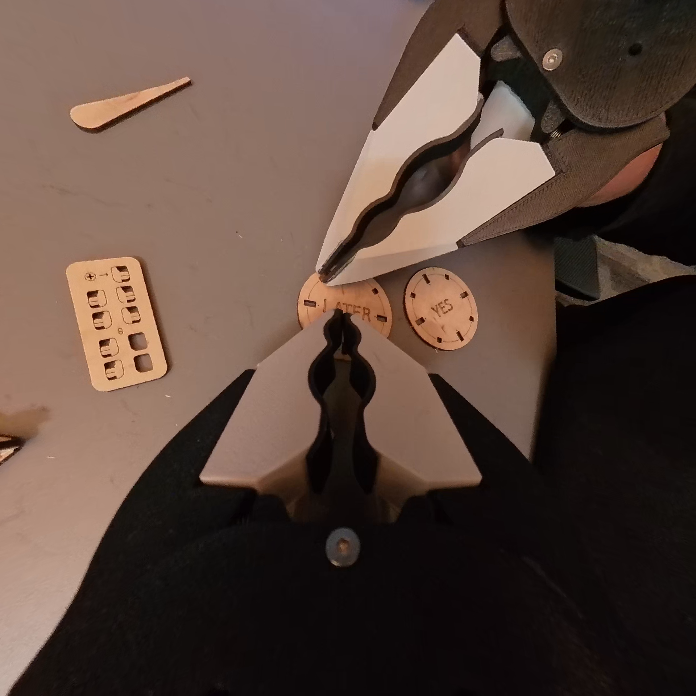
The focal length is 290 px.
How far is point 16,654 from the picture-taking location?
0.09 meters

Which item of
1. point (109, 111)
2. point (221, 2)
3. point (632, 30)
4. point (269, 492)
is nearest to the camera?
point (269, 492)

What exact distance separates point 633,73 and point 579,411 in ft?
0.50

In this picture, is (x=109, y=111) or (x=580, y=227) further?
(x=580, y=227)

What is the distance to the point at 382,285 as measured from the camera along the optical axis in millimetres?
169

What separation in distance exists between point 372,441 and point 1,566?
129mm

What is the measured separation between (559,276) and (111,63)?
1.299ft

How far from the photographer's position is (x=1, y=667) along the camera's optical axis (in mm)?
90

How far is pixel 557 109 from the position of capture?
103 mm

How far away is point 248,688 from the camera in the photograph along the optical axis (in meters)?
0.04

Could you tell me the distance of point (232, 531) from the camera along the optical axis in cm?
5.2

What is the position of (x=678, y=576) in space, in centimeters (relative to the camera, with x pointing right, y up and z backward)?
(13.3, -9.2, -11.7)

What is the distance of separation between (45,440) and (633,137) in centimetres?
23.1

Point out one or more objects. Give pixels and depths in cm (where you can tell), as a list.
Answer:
- teardrop-shaped wooden stick (128, 105): 13.7 cm
- engraved word (352, 311)
- slotted wooden card (116, 324): 11.7 cm

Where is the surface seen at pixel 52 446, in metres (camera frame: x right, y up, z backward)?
(-0.106, -0.035, -0.105)

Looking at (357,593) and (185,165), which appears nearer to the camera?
(357,593)

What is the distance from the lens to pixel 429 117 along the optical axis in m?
0.11

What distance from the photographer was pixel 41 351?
0.359ft
